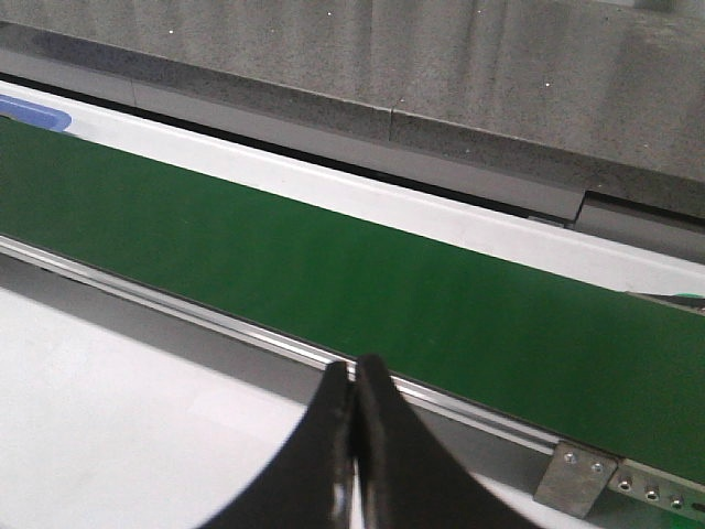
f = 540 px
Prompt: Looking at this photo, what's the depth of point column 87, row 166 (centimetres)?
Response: It's 51.9 cm away.

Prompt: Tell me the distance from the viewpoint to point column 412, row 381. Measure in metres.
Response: Around 0.357 m.

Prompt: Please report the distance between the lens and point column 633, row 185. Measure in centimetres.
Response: I'd say 55.3 cm.

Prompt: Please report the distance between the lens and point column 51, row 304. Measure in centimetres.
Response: It's roughly 47.9 cm from the lens.

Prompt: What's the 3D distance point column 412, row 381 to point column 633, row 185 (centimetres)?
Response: That's roughly 34.9 cm.

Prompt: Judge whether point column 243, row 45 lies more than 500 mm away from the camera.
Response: Yes

